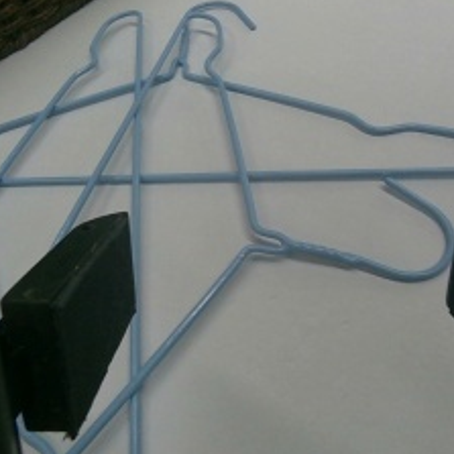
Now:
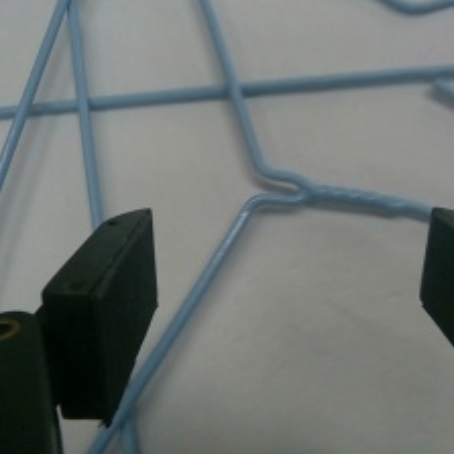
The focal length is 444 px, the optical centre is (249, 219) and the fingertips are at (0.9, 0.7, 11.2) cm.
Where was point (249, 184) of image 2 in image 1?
[246, 239]
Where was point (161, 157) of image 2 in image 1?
[186, 218]
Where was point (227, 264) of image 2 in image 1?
[222, 293]
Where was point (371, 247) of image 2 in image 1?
[331, 288]
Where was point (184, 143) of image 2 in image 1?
[203, 209]
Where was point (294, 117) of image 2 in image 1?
[283, 195]
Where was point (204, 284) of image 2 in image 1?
[202, 305]
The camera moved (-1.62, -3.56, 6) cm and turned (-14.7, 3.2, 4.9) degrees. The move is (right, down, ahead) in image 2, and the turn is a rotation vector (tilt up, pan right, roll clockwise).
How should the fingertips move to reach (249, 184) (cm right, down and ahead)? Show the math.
Same point in image 1: (246, 239)
Lens distortion: small
Without the rotation = (246, 239) rotated by (14.7, -3.2, -4.9) degrees = (218, 125)
Shift in y = 125 - 184 = -59 px
Pixels from centre = 125 - 219 = -94 px
Depth = (focal length * move down - pixels from centre * move ahead) / shift = (444 * (-3.56) - (-94) * 6) / (-59) = (-1580.64 - (-564)) / (-59) = -1016.64 / (-59) = 17.2 cm
Right of the camera = (x - centre x) * depth / focal length = (249 - 249) * 17.2 / 444 = 0.0 cm
Down from the camera = (y - centre y) * depth / focal length = (184 - 219) * 17.2 / 444 = -1.4 cm
From the fingertips = (right, down, depth) - fingertips = (0.0, -1.4, 17.2) - (0.9, 0.7, 11.2) = (-0.9, -2.1, 6.0) cm
Would closing now pinch that exact spot? no
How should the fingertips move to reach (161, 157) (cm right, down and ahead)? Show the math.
Same point in image 1: (186, 218)
Lens distortion: small
Without the rotation = (186, 218) rotated by (14.7, -3.2, -4.9) degrees = (153, 108)
Shift in y = 108 - 157 = -49 px
Pixels from centre = 108 - 219 = -111 px
Depth = (focal length * move down - pixels from centre * move ahead) / shift = (444 * (-3.56) - (-111) * 6) / (-49) = (-1580.64 - (-666)) / (-49) = -914.64 / (-49) = 18.7 cm
Right of the camera = (x - centre x) * depth / focal length = (161 - 249) * 18.7 / 444 = -3.7 cm
Down from the camera = (y - centre y) * depth / focal length = (157 - 219) * 18.7 / 444 = -2.6 cm
From the fingertips = (right, down, depth) - fingertips = (-3.7, -2.6, 18.7) - (0.9, 0.7, 11.2) = (-4.6, -3.3, 7.5) cm
Would closing now pinch that exact spot? no
